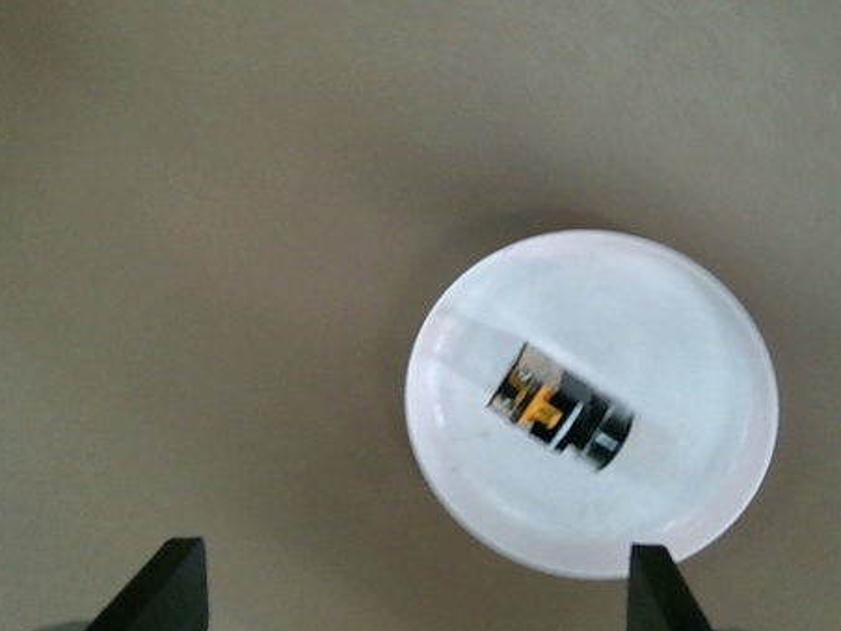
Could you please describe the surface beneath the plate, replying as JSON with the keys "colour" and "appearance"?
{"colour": "brownish grey", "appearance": "plain and smooth"}
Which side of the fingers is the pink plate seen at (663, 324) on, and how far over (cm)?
Right 10.6 centimeters.
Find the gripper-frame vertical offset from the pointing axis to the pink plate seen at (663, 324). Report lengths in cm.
Up 2.5 centimeters.
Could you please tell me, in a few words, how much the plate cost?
Sorry, the photo can't show its price.
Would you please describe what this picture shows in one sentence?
A round white plate holds a small cylindrical object in black, orange and clear or silvery tones, with two dark gripper fingers visible at the bottom edge of the view.
